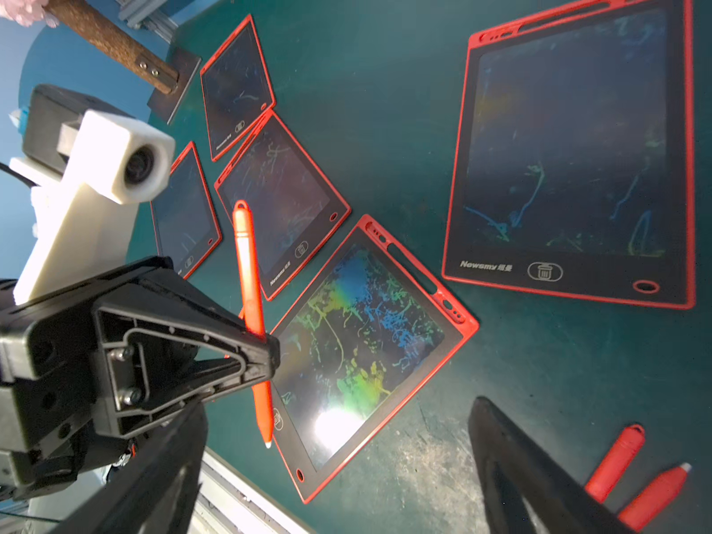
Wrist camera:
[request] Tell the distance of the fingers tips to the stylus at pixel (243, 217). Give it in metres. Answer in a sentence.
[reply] The Euclidean distance from the gripper fingertips to the stylus at pixel (243, 217) is 0.094 m.
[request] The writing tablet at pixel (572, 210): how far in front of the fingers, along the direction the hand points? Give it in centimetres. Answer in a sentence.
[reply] Along the tool axis, the writing tablet at pixel (572, 210) sits beyond the tool tip by 14.9 cm.
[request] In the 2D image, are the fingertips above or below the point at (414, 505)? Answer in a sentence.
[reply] The fingertips appear above the point at (414, 505) in the 2D image.
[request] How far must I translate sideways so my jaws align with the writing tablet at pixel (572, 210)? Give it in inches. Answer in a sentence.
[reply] The left/right gap between the gripper fingers and the writing tablet at pixel (572, 210) measures 6.8 in to the right.
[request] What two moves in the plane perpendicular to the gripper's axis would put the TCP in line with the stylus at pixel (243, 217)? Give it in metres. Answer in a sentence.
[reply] The sideways and vertical offset from the gripper's axis to the stylus at pixel (243, 217) is 0.047 m to the left and 0.039 m up.
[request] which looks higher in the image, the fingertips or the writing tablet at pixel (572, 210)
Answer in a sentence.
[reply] The writing tablet at pixel (572, 210) is higher in the image.
